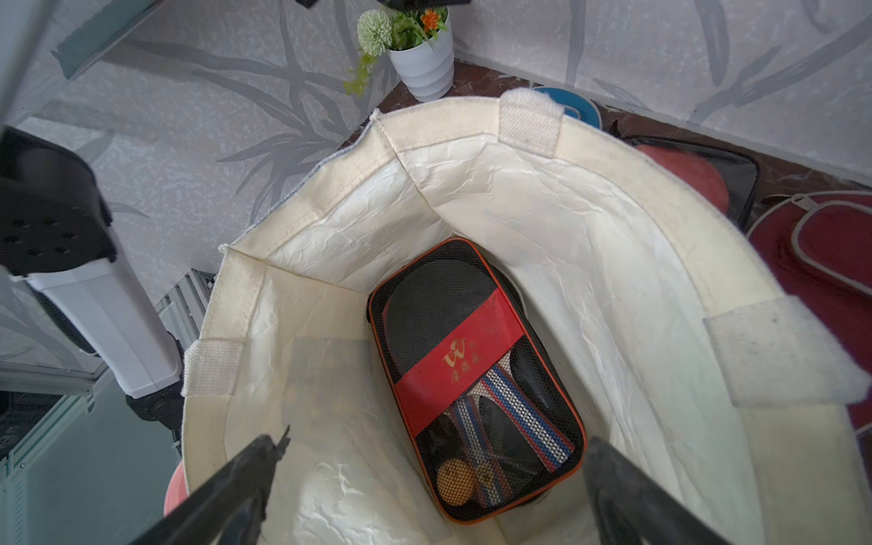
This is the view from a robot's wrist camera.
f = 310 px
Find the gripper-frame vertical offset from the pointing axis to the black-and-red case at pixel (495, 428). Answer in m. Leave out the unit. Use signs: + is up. -0.186
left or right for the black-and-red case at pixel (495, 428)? right
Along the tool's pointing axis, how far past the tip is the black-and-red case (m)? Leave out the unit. 0.155
